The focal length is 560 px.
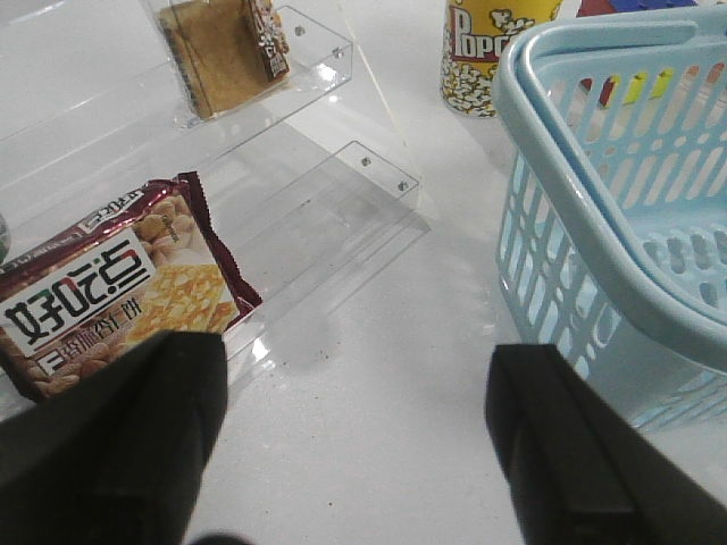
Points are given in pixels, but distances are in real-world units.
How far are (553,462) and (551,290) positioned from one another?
27.5cm

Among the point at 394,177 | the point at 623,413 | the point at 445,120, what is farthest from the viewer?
the point at 445,120

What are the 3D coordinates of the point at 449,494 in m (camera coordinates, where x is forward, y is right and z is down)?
(0.347, 0.053, 0.153)

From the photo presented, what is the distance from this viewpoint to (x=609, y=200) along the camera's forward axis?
0.247 m

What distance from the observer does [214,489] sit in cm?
34.7

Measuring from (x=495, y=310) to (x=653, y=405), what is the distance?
14.3 centimetres

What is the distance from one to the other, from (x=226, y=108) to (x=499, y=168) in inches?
10.42

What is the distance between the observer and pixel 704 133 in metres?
0.415

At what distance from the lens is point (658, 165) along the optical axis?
42.7cm

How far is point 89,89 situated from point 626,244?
0.564 metres

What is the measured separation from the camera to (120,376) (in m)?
0.090

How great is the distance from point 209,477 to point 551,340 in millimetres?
232

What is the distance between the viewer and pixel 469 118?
575mm

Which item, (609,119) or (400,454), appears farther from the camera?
(609,119)

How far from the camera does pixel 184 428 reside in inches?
3.38

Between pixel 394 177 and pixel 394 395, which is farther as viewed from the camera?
pixel 394 177

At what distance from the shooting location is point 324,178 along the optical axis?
519 mm

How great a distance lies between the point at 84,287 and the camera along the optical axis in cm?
30.4

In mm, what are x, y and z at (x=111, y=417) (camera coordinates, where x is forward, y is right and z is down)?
(83, -37, 25)

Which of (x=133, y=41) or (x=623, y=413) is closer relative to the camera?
(x=623, y=413)

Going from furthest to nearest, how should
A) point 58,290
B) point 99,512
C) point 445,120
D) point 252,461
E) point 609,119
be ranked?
point 445,120 > point 609,119 > point 252,461 > point 58,290 > point 99,512

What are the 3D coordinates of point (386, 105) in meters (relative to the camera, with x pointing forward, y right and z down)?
(0.589, 0.024, -0.150)

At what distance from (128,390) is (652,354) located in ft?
0.792
